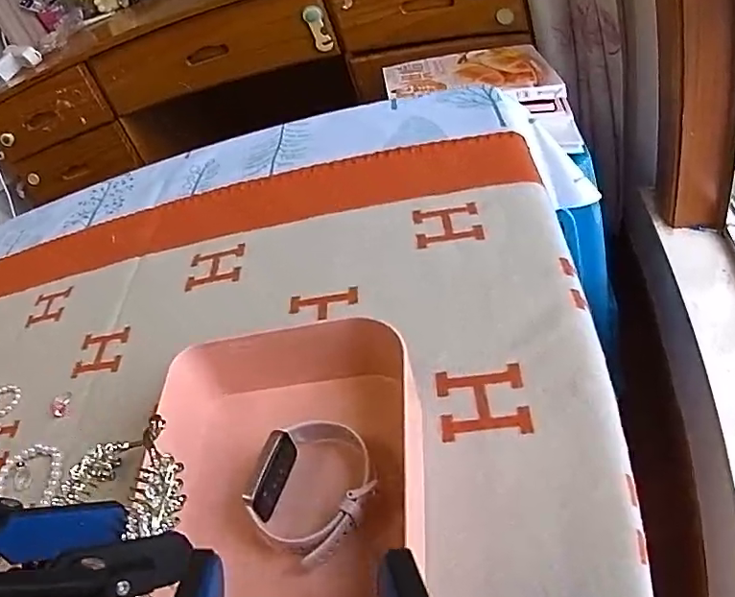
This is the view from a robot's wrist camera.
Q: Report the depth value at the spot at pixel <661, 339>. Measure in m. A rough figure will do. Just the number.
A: 0.89
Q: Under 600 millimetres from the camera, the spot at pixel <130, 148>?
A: no
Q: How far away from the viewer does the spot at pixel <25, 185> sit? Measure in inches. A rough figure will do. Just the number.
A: 49
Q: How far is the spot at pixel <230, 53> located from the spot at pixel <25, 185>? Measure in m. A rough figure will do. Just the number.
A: 0.63
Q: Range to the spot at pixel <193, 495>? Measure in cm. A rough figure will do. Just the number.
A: 29
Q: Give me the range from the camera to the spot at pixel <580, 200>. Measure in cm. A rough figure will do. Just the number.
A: 63
